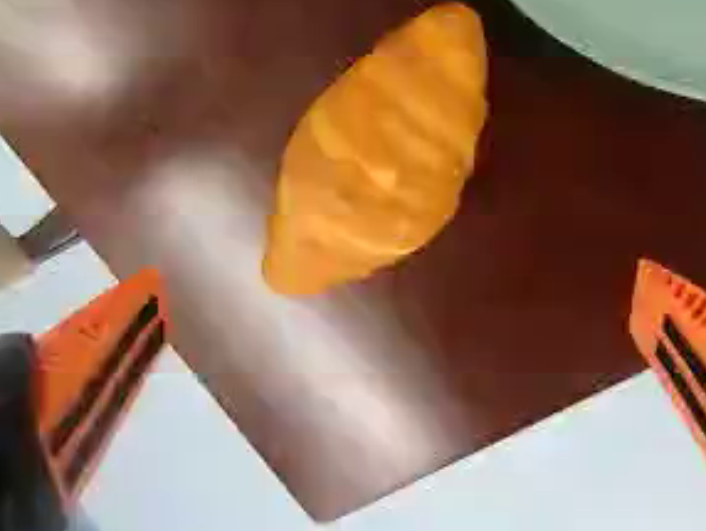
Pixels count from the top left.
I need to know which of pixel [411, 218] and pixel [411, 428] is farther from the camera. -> Pixel [411, 428]
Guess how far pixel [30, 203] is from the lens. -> 137.2 centimeters
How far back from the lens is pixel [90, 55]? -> 28.0 centimeters
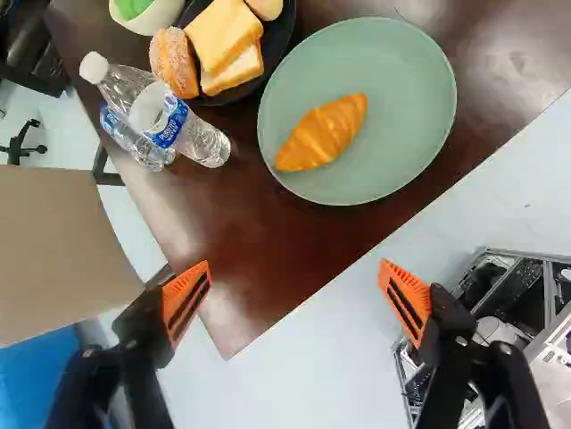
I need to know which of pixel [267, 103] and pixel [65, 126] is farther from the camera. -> Pixel [65, 126]
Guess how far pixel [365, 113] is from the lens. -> 27.3 centimeters
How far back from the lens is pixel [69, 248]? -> 49.4 centimeters
